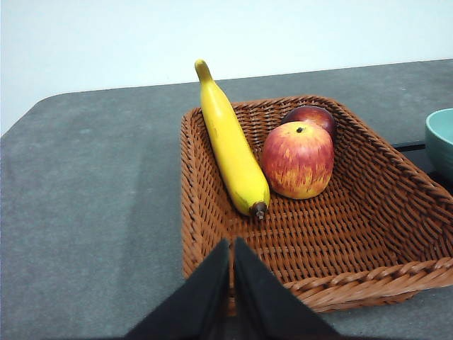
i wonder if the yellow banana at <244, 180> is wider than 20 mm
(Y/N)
Y.
